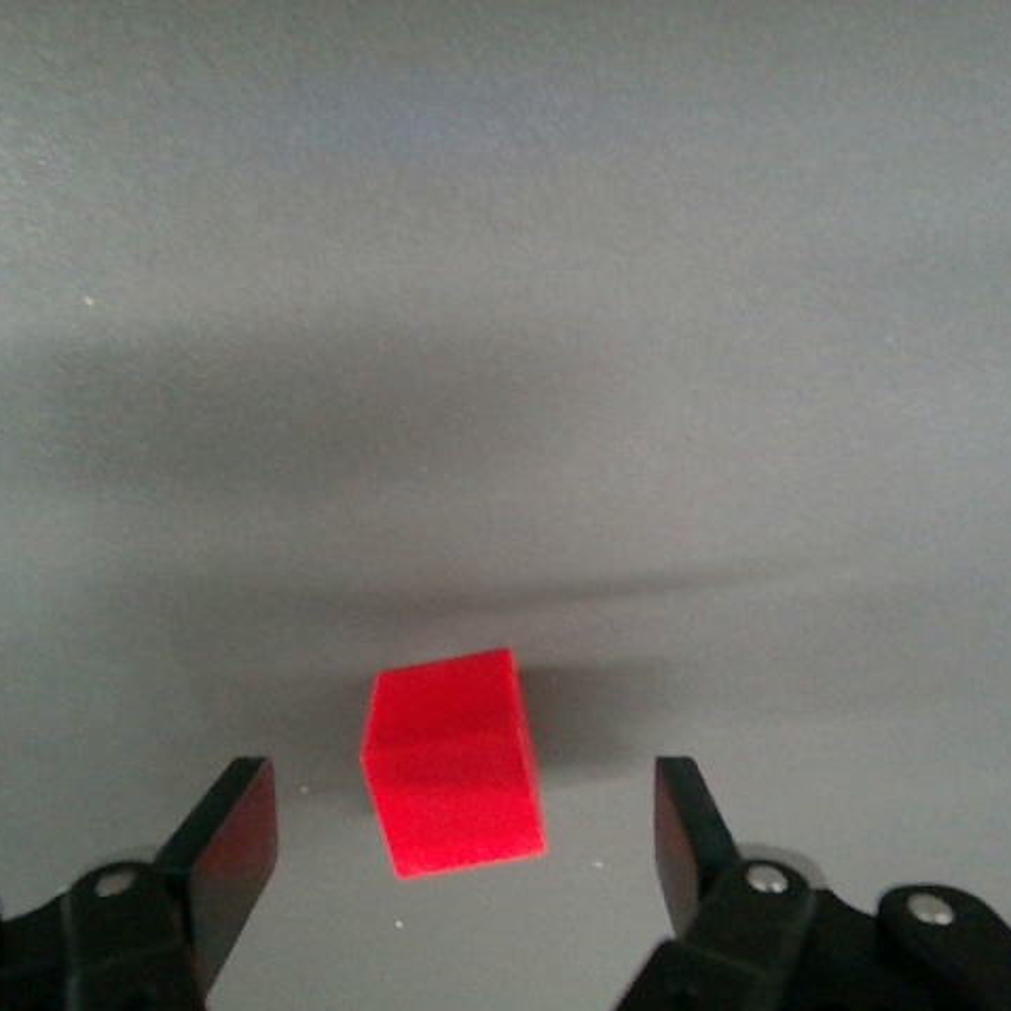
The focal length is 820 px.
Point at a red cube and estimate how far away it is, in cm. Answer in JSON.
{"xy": [449, 764], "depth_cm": 16.9}
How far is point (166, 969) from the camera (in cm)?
8.7
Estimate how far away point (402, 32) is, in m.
0.157
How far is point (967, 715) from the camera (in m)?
0.213
